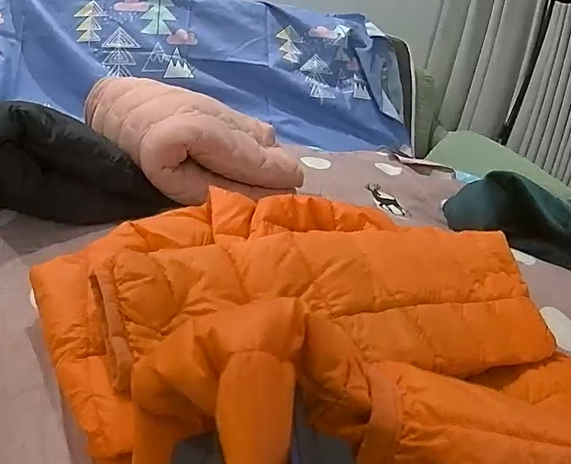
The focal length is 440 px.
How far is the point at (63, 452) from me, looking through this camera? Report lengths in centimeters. 19.2 cm
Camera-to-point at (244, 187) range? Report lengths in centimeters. 50.4 cm
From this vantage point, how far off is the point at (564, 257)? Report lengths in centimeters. 62.9 cm
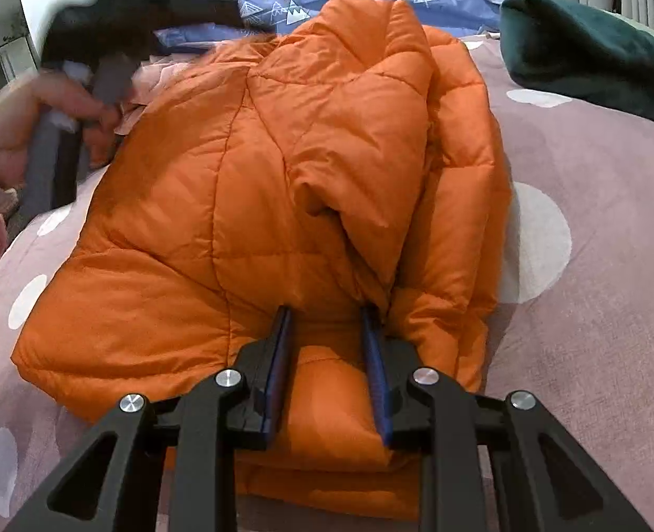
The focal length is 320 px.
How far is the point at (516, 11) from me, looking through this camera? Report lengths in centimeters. 23.1 cm
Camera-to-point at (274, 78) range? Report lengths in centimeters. 12.8 cm
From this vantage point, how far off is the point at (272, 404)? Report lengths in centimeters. 7.7 cm
